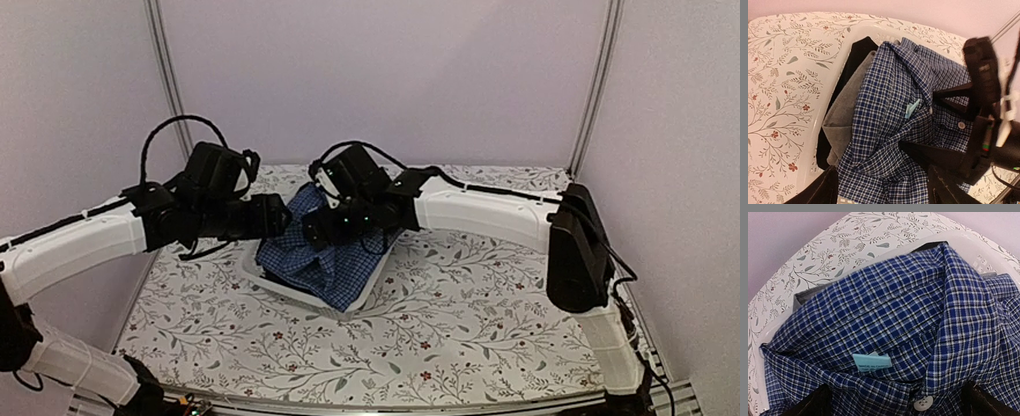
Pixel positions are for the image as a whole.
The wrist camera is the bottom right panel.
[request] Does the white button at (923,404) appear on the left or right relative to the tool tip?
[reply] Right.
